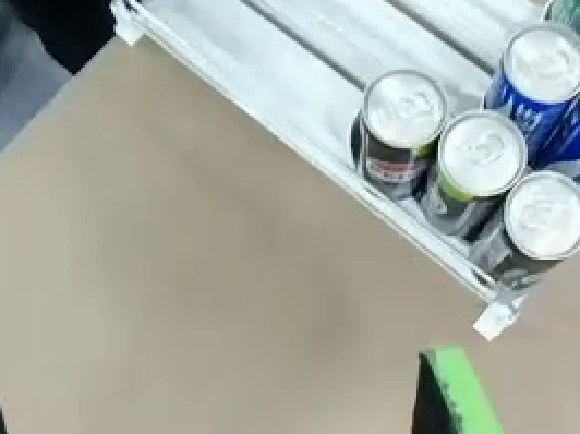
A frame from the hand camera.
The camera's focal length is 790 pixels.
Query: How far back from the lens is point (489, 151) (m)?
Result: 0.447 metres
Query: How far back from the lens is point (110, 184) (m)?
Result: 0.589 metres
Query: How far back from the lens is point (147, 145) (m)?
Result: 0.595 metres
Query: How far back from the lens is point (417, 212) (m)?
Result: 0.560 metres
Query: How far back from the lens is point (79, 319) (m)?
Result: 0.566 metres
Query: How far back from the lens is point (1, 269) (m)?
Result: 0.577 metres
